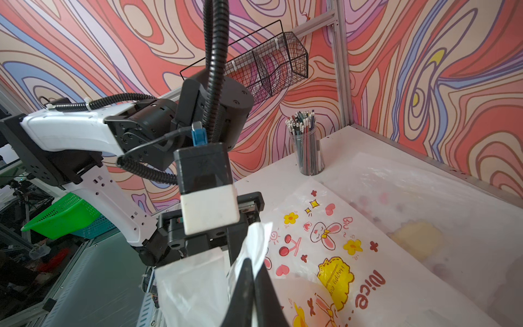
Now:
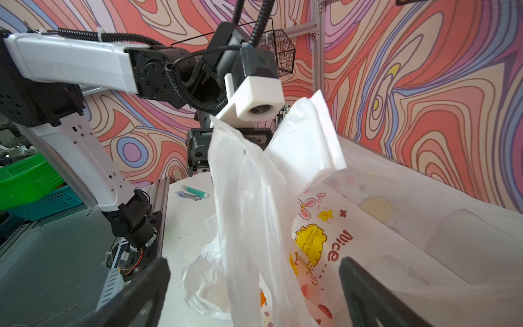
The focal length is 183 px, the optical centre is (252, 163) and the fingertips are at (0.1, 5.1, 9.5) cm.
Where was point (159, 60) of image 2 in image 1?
[133, 128]
